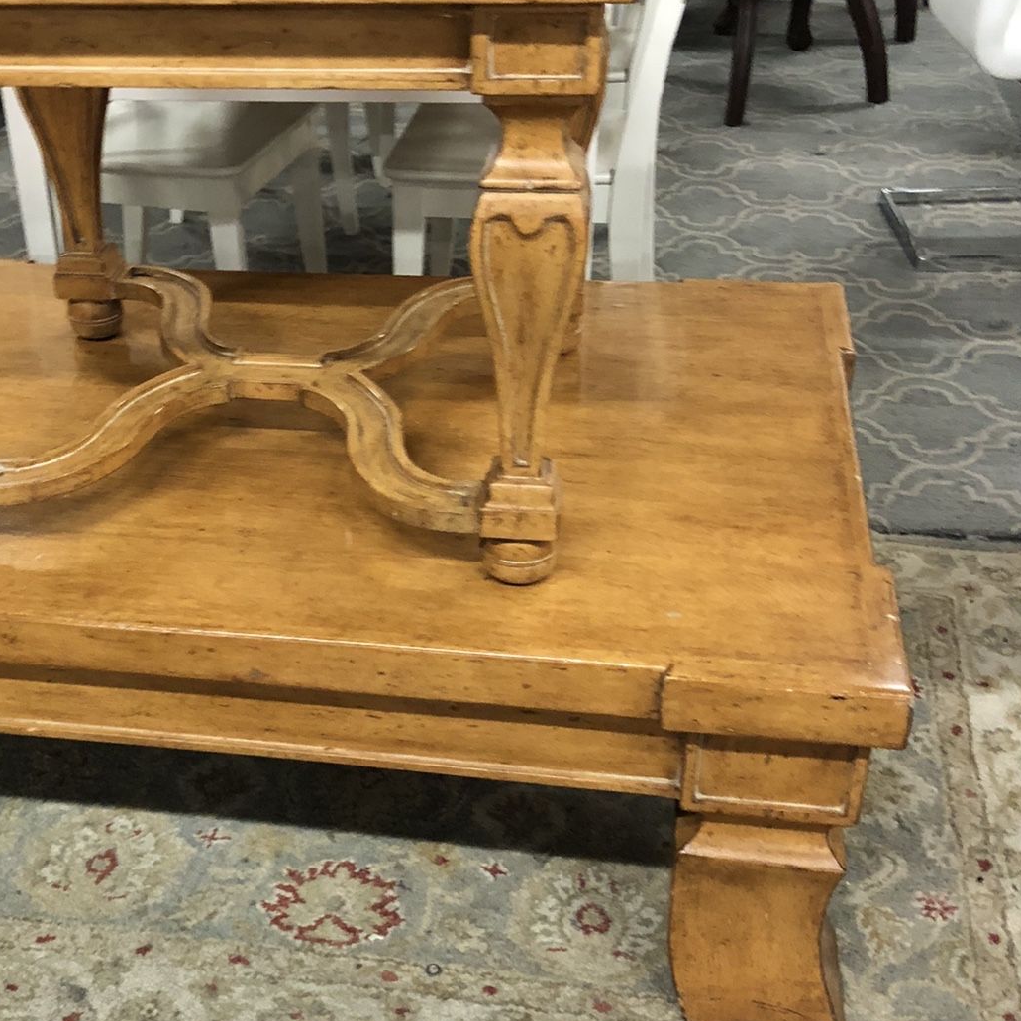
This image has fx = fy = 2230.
Operator: distance from camera to the white chair at (187, 169)? Reply in plain English.
Robot: About 2.75 m.
Operator: 3.8 m: is the table apron at (195, 47) farther than that from the camera?
Robot: Nope.
Operator: What's the camera's distance to point (649, 494)? Reply in plain English.
Robot: I'd estimate 2.10 m.
Operator: Is it point (759, 139) or the tapered table leg at (531, 315) that's closer to the camera? Reply in plain English.
Robot: Closer: the tapered table leg at (531, 315)
Operator: Which is further into the scene, point (836, 598) or point (321, 290)? Reply in plain English.
Robot: It would be point (321, 290).
